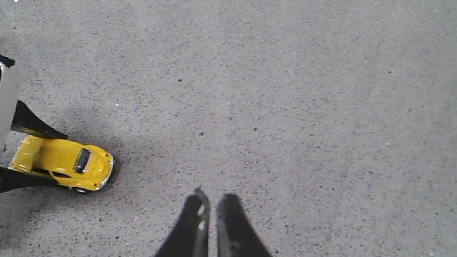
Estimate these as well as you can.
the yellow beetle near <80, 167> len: 0.10 metres.
